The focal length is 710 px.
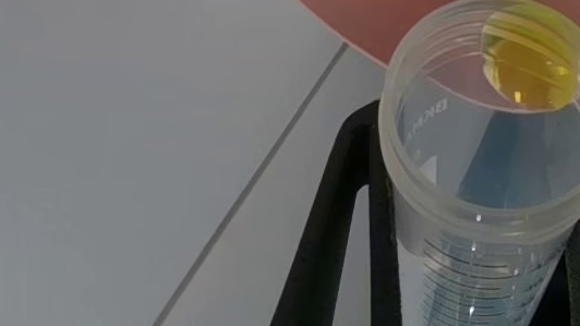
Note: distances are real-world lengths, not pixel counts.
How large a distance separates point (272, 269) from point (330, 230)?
0.398 meters

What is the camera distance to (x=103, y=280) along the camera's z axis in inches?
15.04

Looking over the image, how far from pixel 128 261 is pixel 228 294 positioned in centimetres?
9.5

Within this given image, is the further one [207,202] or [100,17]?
[207,202]

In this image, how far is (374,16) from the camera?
0.293 m

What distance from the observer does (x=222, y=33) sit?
0.375 m

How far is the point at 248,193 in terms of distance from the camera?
17.43 inches

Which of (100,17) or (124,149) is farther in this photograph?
(124,149)

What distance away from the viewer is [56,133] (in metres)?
0.326

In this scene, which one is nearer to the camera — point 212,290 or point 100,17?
point 100,17

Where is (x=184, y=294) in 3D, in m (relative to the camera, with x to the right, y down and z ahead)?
(-0.060, 0.078, 0.435)

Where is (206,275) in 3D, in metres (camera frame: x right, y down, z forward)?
(-0.048, 0.068, 0.443)

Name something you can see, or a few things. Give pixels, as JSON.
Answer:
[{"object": "yellow tube", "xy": [490, 197]}]

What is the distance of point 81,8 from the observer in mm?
309

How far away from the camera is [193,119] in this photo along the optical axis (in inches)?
15.08

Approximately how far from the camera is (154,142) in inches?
14.57

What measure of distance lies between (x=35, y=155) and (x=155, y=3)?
84 millimetres

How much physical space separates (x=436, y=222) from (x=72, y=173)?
0.878 feet
